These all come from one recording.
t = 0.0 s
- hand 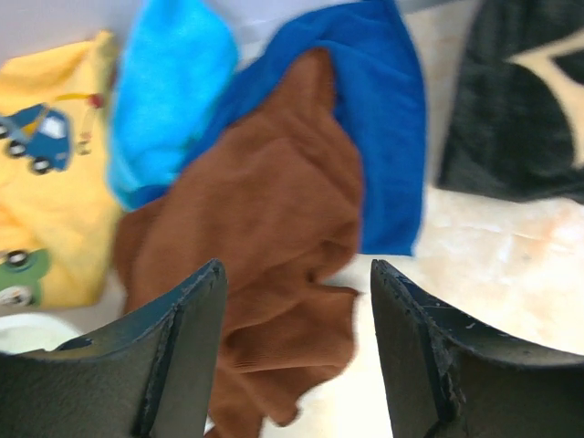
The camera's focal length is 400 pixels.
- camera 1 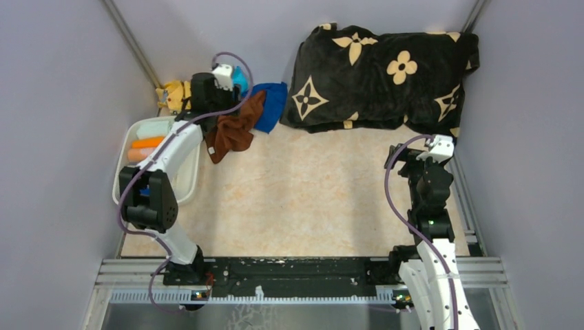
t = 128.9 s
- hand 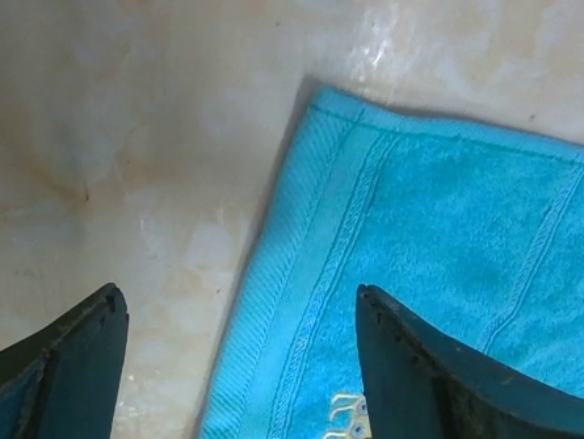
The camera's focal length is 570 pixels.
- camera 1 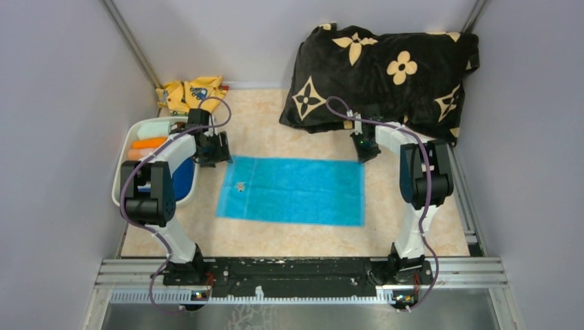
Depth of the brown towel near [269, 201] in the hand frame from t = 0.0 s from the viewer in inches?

approximately 10.8 in

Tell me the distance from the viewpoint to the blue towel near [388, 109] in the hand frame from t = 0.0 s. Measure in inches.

approximately 14.0 in

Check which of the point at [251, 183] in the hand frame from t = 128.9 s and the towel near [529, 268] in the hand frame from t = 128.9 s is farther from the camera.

the towel near [529, 268] in the hand frame from t = 128.9 s

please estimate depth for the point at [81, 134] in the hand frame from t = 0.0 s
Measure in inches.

approximately 14.0 in

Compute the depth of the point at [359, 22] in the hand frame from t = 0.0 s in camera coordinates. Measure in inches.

approximately 14.8 in

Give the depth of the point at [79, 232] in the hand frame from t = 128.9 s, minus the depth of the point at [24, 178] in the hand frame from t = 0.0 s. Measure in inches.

-7.7 in

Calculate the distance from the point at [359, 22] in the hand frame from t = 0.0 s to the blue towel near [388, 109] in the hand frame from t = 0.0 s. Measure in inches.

approximately 3.8 in

